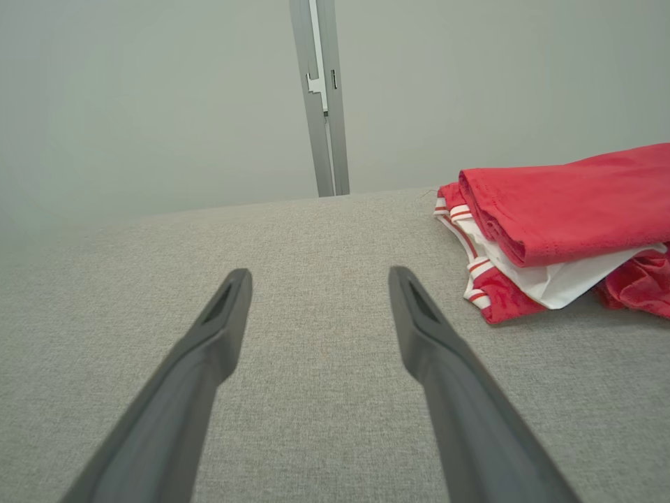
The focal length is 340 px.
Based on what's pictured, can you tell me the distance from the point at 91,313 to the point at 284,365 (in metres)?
0.207

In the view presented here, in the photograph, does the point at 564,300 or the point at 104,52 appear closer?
the point at 564,300

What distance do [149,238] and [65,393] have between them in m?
0.232

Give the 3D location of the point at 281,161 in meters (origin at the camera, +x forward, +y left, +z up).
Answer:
(0.773, 0.121, 0.203)

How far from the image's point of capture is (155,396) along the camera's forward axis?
0.216 feet

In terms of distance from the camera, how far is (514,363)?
9.02 inches

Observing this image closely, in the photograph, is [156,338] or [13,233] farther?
[13,233]

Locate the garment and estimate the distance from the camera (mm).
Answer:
(586, 223), 233 mm

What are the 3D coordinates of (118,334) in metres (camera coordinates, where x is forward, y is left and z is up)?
(0.279, 0.185, -0.072)

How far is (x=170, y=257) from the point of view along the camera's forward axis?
37.6cm

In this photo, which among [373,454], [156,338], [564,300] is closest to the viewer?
[373,454]

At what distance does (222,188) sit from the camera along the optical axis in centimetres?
80.7

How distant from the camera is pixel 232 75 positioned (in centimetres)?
67.8

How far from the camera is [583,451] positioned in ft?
0.608

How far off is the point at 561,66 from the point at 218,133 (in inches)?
27.29

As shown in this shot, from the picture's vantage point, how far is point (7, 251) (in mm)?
468

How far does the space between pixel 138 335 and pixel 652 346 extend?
0.372m

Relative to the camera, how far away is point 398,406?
0.693 ft
